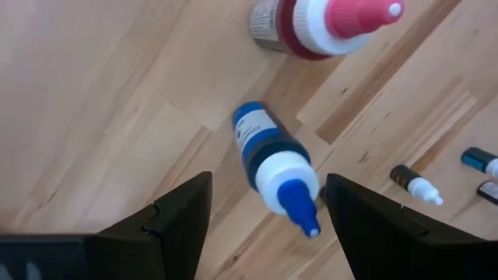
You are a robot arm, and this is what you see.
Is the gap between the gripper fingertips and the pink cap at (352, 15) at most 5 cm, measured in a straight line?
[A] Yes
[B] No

[B] No

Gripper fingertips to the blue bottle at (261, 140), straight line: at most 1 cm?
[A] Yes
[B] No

[B] No

